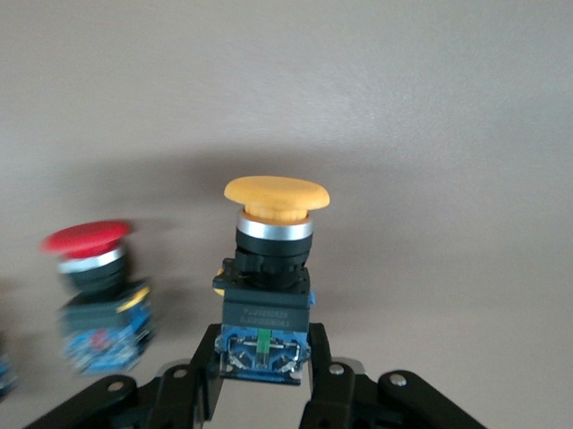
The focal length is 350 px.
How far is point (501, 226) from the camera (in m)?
0.21
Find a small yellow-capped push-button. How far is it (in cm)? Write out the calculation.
Pixel: (277, 200)
Endpoints: (232, 200), (329, 200)
Apparent size = 329 - 232 = 97 px
Real size ~ 3.7 cm
Depth = focal length * real size / apparent size = 350 * 3.7 / 97 = 13.4 cm
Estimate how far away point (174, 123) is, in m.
0.19
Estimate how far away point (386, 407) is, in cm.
10.3
